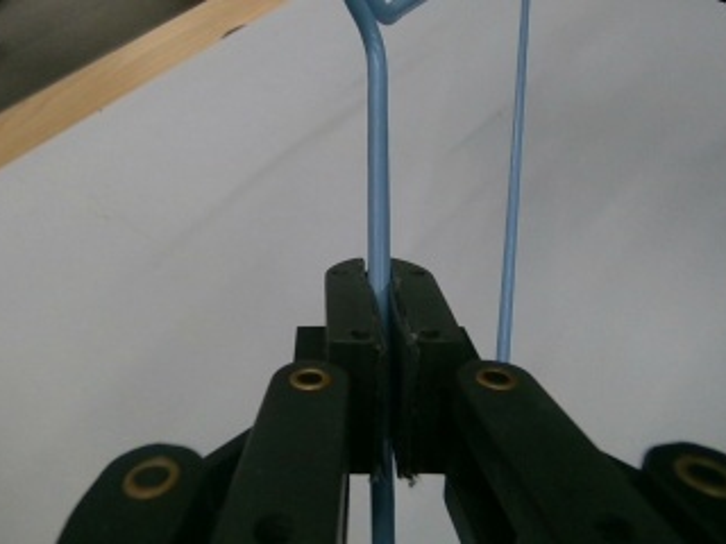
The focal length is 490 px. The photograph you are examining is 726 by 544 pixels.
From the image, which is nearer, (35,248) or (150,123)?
(35,248)

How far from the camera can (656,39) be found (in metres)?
0.370

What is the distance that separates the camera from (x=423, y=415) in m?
0.074

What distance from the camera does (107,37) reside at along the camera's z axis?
55.37 inches

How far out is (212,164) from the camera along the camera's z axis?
0.314 meters

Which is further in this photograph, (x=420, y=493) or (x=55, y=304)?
(x=55, y=304)

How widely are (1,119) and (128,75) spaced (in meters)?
0.107

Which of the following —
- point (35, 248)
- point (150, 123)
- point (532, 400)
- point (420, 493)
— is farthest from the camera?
point (150, 123)

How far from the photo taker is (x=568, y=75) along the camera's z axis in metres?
0.352

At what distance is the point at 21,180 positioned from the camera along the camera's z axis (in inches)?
12.19

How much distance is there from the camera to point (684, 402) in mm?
228

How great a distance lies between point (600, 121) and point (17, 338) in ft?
1.218

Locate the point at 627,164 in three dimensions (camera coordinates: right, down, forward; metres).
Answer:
(0.157, -0.065, 0.306)

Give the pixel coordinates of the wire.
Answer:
[377, 205]

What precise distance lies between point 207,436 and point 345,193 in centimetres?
15.8

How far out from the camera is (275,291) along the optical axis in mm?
262

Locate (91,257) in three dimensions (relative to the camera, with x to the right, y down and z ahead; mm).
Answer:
(-159, -9, 276)

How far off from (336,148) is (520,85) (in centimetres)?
13.8
